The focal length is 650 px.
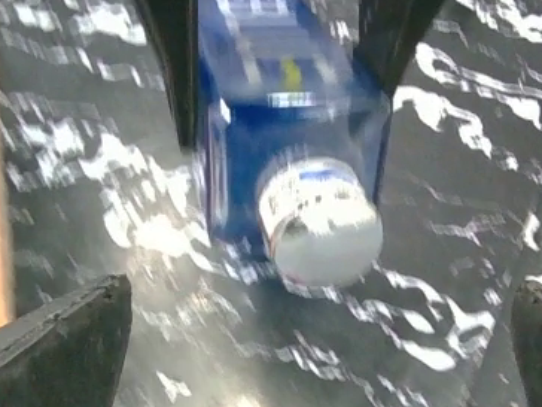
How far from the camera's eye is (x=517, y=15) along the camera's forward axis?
0.443 metres

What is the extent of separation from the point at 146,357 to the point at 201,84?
16.8 centimetres

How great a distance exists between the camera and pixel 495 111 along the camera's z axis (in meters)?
0.398

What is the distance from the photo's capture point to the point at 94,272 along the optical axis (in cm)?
35.7

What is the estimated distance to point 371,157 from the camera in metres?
0.208

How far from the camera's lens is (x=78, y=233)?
1.217 ft

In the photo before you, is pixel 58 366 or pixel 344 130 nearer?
pixel 58 366

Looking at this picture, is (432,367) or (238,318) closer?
(432,367)

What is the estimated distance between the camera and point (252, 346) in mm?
327

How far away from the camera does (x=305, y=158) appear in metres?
0.193

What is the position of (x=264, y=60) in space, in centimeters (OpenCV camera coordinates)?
(-0.1, -4.8, 21.7)

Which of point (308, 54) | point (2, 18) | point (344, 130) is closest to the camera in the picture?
point (344, 130)

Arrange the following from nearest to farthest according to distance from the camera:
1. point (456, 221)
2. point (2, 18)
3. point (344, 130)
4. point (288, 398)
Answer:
point (344, 130) < point (288, 398) < point (456, 221) < point (2, 18)

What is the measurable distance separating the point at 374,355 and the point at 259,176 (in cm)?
15.8

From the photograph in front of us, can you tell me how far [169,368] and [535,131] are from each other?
257mm

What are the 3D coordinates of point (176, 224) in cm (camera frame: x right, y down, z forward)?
(-5.2, 1.2, 36.9)

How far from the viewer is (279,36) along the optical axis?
0.758ft

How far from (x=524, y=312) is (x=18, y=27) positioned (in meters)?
0.426

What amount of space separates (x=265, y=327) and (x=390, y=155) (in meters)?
0.130

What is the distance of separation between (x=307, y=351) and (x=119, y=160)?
16.4cm

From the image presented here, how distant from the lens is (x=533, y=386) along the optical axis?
0.423ft

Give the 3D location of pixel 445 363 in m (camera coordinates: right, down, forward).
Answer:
(0.088, 0.080, 0.315)

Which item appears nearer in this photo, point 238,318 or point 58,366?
point 58,366
